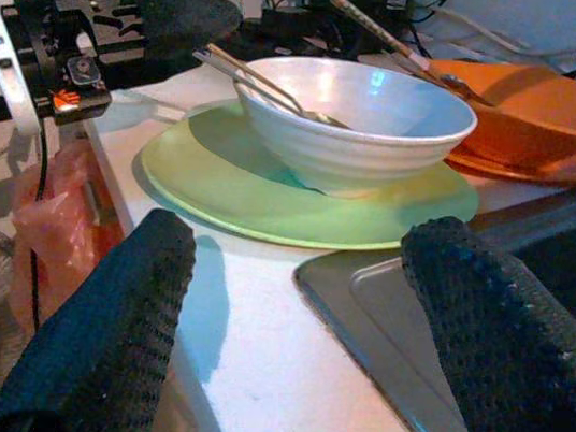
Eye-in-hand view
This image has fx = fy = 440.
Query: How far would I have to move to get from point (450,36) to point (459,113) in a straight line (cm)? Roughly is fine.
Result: 44
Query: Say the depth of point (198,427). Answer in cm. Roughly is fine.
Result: 17
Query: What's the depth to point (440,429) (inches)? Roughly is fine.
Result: 7
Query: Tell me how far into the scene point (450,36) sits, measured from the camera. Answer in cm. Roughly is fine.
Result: 65
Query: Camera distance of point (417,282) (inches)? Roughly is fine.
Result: 4
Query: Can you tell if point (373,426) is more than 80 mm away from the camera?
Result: Yes
